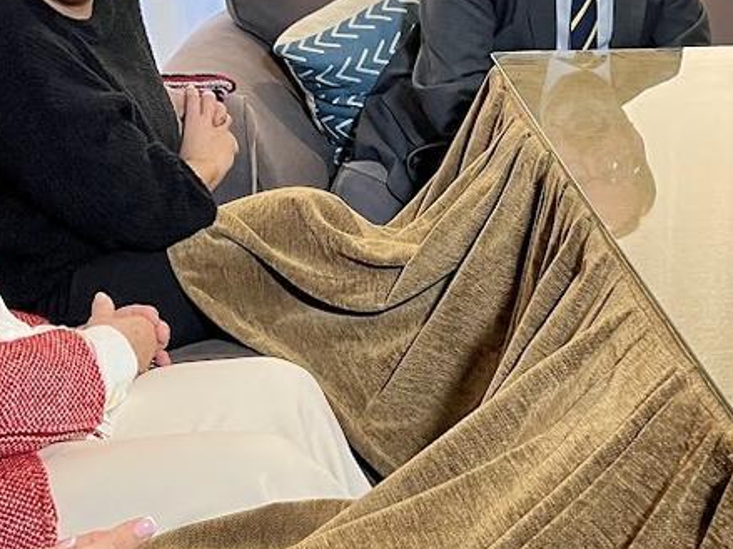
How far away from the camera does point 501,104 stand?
214cm

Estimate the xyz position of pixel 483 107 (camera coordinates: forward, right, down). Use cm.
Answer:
(227, 18, -25)

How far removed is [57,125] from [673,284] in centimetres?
95

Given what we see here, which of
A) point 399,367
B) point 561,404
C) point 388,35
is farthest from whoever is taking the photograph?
point 388,35

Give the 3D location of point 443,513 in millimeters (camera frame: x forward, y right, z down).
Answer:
(1148, 58, 180)

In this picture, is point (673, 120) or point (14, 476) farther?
point (673, 120)

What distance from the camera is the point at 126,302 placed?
203 centimetres

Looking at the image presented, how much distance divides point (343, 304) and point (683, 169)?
0.55 metres

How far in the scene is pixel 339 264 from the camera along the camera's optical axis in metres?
2.04

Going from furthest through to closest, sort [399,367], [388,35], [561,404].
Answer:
[388,35]
[399,367]
[561,404]

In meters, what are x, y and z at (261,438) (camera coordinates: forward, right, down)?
(1.52, -0.10, 0.16)

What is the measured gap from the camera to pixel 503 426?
1262 millimetres

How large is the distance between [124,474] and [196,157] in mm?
911

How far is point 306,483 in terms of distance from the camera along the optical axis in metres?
1.49

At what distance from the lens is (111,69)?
213 cm

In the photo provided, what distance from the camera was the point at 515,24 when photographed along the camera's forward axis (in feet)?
8.84

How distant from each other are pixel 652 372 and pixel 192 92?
1.39m

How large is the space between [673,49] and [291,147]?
2.32 ft

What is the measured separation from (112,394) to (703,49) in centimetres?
122

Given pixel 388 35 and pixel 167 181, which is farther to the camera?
pixel 388 35

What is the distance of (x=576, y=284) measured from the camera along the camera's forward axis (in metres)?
1.42

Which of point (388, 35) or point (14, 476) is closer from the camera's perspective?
point (14, 476)

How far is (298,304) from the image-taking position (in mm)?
2059
